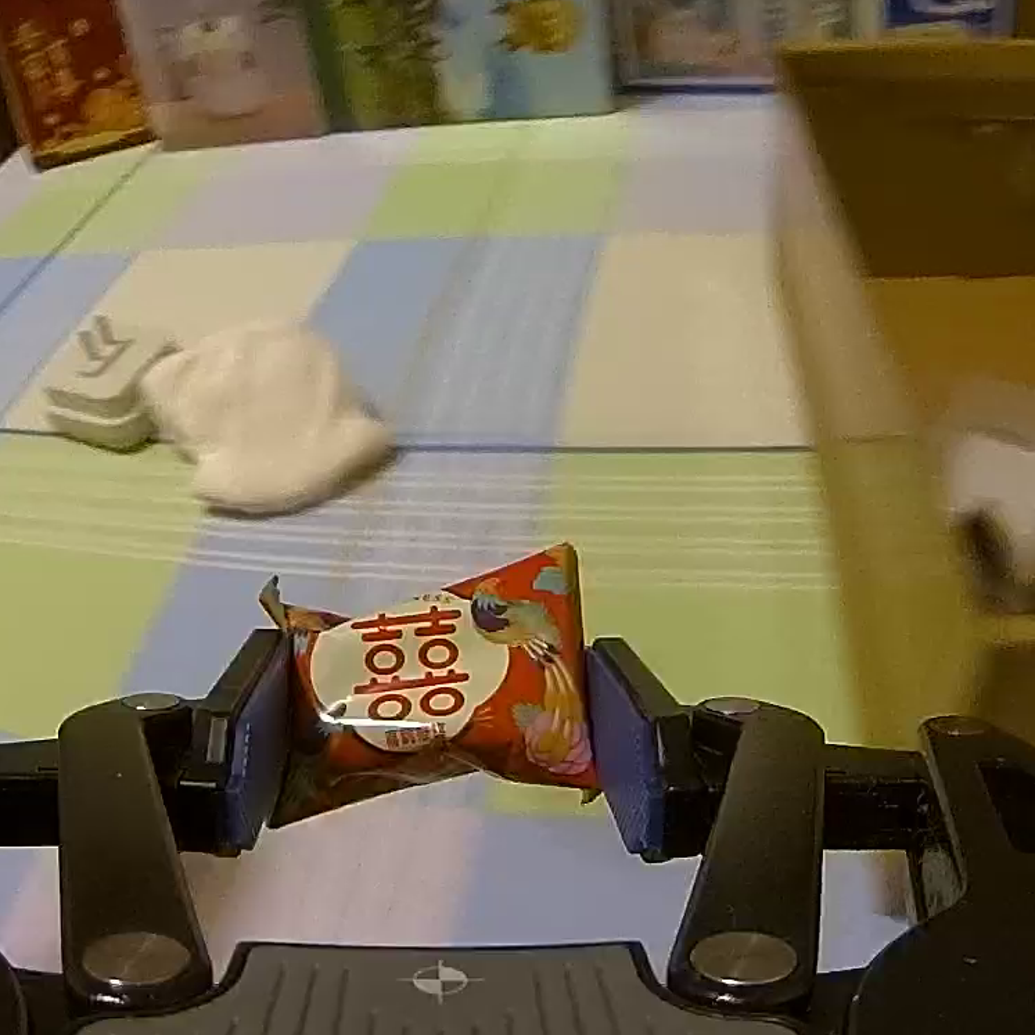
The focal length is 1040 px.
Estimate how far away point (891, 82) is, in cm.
42.1
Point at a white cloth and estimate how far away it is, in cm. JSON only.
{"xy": [275, 431], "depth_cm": 43.2}
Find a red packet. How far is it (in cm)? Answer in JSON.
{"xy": [452, 680], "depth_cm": 13.2}
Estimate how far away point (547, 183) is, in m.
0.62
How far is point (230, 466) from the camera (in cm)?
43.3
